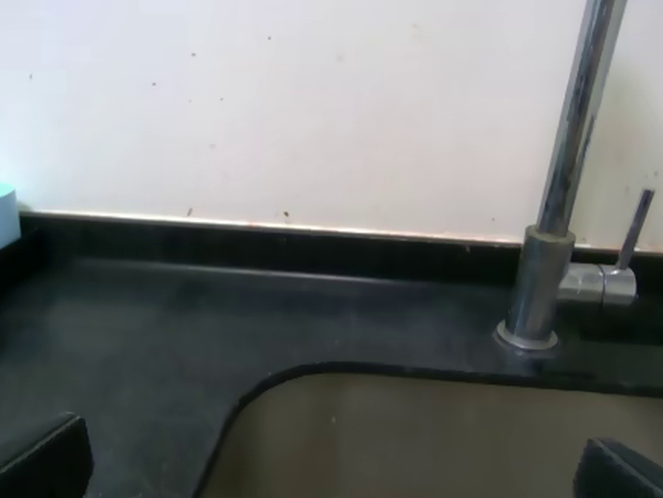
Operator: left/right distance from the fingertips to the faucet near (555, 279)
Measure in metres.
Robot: right: 0.15 m
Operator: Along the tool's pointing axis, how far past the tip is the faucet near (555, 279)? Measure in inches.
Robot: approximately 11 in
